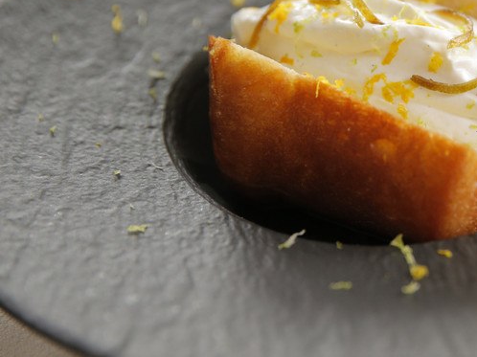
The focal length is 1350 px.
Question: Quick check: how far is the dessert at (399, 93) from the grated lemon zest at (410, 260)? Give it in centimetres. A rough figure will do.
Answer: 5

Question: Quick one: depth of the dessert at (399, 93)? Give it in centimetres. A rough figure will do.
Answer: 35

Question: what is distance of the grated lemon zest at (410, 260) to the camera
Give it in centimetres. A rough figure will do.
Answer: 32

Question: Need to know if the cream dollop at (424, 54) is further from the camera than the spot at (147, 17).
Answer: No

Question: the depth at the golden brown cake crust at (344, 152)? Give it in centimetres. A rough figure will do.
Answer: 34

